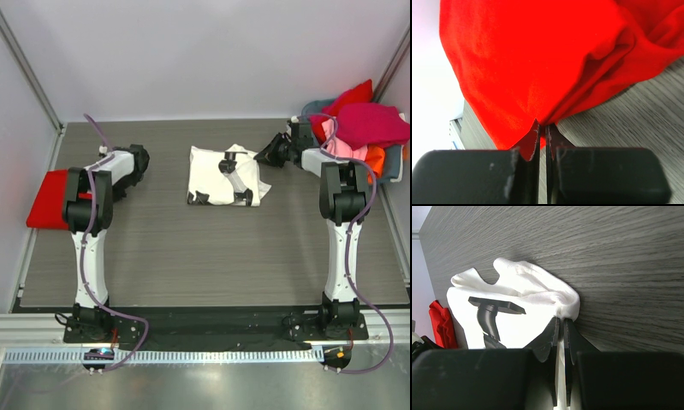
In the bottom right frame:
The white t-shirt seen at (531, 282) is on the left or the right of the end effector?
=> left
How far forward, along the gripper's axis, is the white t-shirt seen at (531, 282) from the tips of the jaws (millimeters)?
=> 35
